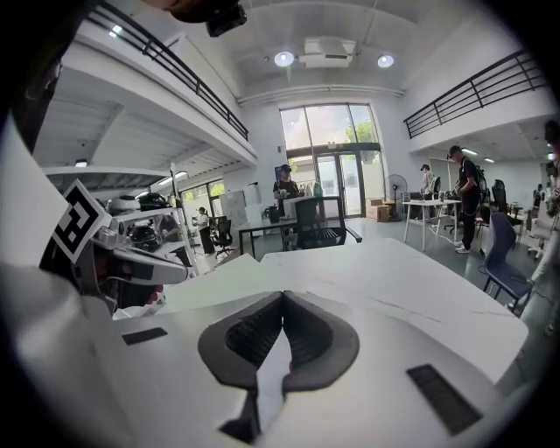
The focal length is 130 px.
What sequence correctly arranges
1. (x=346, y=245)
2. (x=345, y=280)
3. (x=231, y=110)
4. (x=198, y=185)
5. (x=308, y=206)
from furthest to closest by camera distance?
1. (x=198, y=185)
2. (x=231, y=110)
3. (x=308, y=206)
4. (x=346, y=245)
5. (x=345, y=280)

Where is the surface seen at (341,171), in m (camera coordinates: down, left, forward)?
(-1.985, -2.159, 4.450)

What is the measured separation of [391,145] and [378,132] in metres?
0.714

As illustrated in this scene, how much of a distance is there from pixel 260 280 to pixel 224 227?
3.675 m

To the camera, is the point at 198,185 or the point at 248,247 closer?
the point at 248,247

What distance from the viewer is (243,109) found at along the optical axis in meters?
3.981

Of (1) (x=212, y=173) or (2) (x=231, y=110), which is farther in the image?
(1) (x=212, y=173)

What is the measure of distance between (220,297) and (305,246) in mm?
1108

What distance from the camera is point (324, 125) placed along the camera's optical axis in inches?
163.03

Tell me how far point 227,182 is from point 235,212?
1.229 meters

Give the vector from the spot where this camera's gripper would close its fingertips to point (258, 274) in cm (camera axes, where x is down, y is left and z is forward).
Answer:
(11.5, 7.6, 32.8)

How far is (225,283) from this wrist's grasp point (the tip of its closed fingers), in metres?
0.354

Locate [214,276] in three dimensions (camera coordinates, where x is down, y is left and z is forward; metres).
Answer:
(0.177, 0.232, 0.408)

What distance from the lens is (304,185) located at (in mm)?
4522

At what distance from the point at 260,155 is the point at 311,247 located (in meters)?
4.153

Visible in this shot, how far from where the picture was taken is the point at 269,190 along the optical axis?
14.897 feet

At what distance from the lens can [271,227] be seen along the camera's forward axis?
1.670 meters

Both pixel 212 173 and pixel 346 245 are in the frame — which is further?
pixel 212 173

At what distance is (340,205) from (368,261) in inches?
38.07

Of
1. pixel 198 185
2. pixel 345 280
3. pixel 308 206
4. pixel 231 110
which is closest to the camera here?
pixel 345 280

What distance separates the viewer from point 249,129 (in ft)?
13.617

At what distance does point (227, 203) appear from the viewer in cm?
445.0

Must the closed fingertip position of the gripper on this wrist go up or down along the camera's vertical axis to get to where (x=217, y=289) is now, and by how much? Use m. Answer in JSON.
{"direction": "down", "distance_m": 0.142}

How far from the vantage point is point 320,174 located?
4555 mm

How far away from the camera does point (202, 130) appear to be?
1743mm

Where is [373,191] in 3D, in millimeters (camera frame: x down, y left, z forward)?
(-1291, -3435, 4409)

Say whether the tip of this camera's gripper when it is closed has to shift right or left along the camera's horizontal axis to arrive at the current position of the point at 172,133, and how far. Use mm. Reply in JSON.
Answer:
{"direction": "left", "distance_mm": 2107}
